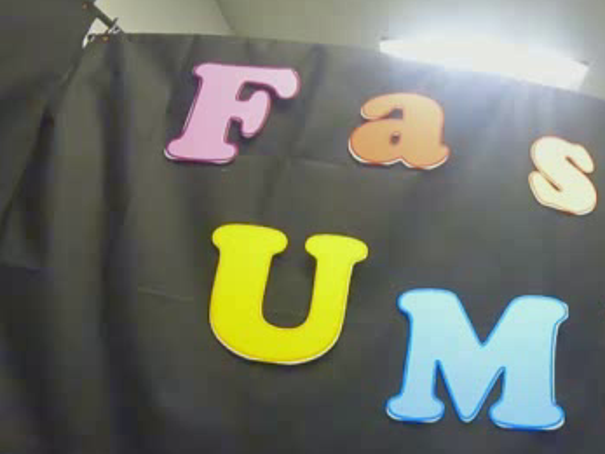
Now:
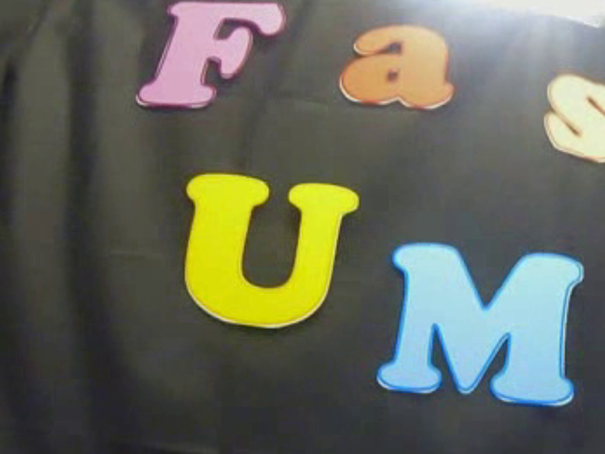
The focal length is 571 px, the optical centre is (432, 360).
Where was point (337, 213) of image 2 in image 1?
[348, 262]
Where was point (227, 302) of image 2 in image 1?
[249, 341]
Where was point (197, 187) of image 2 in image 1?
[222, 236]
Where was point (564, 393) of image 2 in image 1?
[555, 419]
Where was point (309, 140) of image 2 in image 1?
[322, 196]
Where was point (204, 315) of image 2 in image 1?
[227, 352]
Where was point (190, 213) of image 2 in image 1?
[216, 259]
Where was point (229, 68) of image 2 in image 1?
[249, 128]
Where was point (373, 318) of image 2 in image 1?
[382, 356]
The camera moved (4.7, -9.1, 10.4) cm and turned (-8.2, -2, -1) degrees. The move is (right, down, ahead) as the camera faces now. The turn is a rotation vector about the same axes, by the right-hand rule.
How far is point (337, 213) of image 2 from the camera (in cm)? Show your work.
Match in image 1: (348, 262)
Lens distortion: too large to triangulate
Depth by eye ~ 102.9 cm
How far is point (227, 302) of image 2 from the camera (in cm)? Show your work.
Match in image 1: (249, 341)
Lens distortion: too large to triangulate
Depth by eye ~ 100.1 cm
